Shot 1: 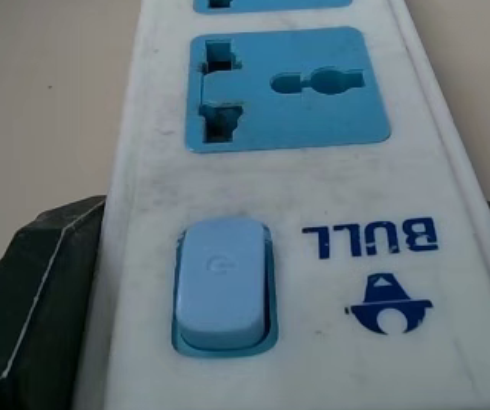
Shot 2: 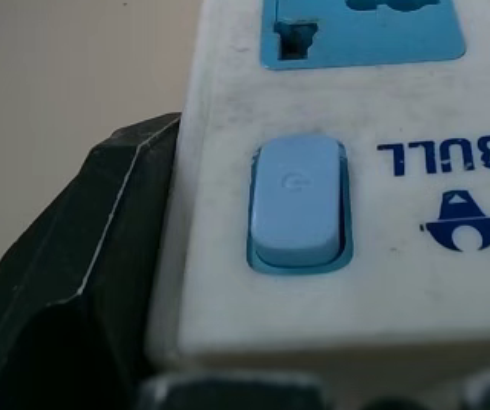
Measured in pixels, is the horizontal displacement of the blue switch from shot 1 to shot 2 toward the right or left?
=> Right
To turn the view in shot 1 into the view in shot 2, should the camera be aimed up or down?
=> Down
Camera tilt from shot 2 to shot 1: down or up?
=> Up
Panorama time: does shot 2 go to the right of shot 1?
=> No
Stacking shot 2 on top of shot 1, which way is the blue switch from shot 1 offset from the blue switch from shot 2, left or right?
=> Left
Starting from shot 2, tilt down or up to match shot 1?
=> Up
